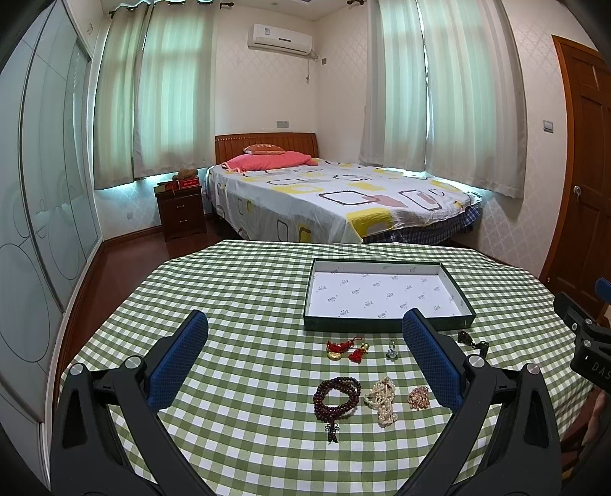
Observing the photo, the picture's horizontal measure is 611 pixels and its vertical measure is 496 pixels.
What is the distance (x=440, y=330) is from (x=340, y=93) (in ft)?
9.39

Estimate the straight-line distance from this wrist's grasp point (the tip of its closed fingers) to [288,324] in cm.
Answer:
30.5

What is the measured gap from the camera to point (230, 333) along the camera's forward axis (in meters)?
0.39

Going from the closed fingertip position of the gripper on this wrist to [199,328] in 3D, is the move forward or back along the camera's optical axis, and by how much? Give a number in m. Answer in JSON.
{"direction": "back", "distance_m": 0.030}

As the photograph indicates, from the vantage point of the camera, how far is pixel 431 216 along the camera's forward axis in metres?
1.06

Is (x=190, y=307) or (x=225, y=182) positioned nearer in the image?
(x=190, y=307)

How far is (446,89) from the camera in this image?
1.34m

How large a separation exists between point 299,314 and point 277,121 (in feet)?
9.22

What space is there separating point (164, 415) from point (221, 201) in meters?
1.90

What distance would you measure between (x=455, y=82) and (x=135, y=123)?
286.7 centimetres

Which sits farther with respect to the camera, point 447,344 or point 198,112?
point 198,112

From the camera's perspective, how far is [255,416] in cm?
24.3

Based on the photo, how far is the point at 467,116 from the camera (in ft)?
4.19

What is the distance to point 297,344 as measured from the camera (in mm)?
369

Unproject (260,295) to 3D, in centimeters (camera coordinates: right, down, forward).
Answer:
(-9.7, 10.6, 49.2)

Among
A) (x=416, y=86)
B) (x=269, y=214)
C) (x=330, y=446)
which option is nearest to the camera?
(x=330, y=446)

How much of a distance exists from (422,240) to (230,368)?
1067 millimetres

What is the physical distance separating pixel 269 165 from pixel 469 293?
81.84 inches

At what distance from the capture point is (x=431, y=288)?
0.49m

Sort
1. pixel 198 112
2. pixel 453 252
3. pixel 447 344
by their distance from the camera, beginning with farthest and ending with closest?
1. pixel 198 112
2. pixel 453 252
3. pixel 447 344

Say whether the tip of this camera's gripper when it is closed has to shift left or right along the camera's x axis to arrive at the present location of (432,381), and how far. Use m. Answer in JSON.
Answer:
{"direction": "right", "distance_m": 0.052}

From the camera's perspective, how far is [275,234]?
1180mm

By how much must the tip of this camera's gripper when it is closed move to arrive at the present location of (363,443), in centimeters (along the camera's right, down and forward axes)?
(6.9, 20.3, 7.2)

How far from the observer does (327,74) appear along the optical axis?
2.44 meters

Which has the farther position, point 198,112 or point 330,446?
point 198,112

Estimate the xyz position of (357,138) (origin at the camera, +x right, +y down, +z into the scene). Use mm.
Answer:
(582, -1216, 2422)

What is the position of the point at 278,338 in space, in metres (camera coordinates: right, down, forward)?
(-0.046, 0.158, 0.378)
